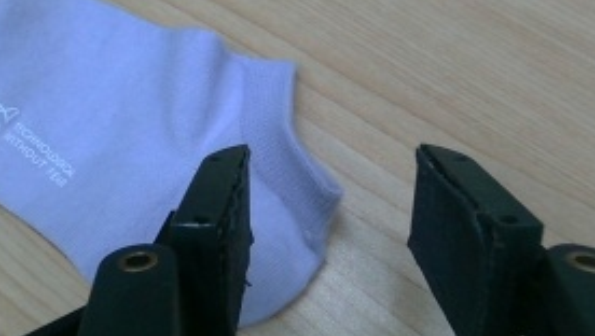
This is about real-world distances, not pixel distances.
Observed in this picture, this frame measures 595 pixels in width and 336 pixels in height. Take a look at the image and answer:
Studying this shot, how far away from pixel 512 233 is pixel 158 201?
99 millimetres

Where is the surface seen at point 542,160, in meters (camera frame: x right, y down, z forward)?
(0.073, -0.002, 0.140)

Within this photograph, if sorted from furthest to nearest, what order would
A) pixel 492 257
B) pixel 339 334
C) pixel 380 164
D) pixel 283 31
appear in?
pixel 283 31 > pixel 380 164 > pixel 339 334 > pixel 492 257

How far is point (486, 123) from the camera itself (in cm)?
14.7

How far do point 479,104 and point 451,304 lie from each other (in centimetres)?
8.6

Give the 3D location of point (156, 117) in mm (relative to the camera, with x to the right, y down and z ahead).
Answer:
(-45, -16, 150)

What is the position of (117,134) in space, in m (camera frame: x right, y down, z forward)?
(-0.058, -0.011, 0.151)

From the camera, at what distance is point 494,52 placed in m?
0.159

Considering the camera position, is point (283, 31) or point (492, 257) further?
point (283, 31)

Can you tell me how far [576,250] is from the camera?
2.76 inches

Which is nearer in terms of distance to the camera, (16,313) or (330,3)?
(16,313)

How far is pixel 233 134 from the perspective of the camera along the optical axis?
14.6 centimetres

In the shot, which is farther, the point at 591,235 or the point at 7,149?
the point at 7,149

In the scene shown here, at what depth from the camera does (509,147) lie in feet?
0.468

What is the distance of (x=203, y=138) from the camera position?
0.479 feet

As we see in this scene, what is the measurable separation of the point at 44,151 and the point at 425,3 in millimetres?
142

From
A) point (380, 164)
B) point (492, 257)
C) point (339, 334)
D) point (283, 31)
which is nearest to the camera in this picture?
point (492, 257)

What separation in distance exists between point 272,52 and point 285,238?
7.0 centimetres

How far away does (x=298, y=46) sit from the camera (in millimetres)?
167

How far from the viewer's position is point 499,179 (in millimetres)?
139

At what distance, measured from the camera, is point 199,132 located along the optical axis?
146 millimetres

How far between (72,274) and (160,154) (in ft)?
0.142
